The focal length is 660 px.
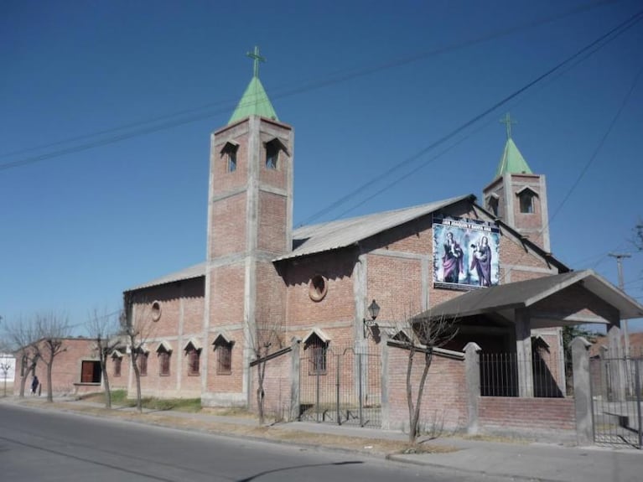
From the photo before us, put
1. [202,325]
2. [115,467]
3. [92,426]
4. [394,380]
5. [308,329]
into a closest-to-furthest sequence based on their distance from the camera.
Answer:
[115,467]
[394,380]
[92,426]
[308,329]
[202,325]

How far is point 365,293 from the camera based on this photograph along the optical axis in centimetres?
2567

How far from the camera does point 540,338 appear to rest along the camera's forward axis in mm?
29609

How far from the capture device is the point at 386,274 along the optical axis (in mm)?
26438

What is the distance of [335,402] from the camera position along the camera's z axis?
25.4 meters

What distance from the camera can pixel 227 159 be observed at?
31672 mm

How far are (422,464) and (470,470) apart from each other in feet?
3.84

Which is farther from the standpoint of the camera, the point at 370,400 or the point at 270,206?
the point at 270,206

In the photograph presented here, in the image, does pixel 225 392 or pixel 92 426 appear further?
pixel 225 392

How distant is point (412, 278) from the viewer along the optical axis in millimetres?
27156

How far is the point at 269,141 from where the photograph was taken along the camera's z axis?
99.4 ft

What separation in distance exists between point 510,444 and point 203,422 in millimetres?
11824

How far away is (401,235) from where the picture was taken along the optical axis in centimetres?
2712

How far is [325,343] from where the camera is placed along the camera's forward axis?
1053 inches

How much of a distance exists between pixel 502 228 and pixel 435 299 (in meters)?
5.33

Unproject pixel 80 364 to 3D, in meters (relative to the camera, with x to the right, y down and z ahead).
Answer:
(-18.62, 9.54, 51.31)

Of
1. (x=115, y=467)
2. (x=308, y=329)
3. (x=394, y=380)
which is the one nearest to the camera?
(x=115, y=467)

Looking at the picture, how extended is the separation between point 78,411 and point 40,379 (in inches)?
954

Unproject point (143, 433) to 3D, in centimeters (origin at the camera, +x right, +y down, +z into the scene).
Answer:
(-549, 595, 2047)

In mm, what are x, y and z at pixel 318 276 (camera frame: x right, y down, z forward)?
(-142, 1493, 28109)

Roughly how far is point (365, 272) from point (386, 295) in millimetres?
1388

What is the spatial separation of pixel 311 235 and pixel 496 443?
68.6 feet
